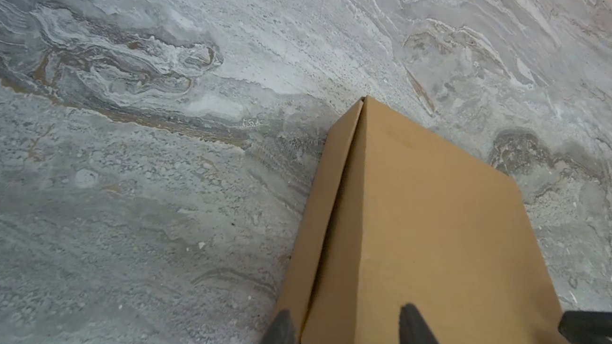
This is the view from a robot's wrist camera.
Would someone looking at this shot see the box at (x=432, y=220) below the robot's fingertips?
No.
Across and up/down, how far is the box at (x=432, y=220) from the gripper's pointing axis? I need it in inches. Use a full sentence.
In the tool frame, pointing the fingers straight at the box at (x=432, y=220) calls for a shift of 1.9 inches to the right and 1.2 inches down.
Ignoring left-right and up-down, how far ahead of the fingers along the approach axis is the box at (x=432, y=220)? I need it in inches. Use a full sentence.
For the fingertips to be even with the box at (x=432, y=220), the arm must advance 3.1 inches.
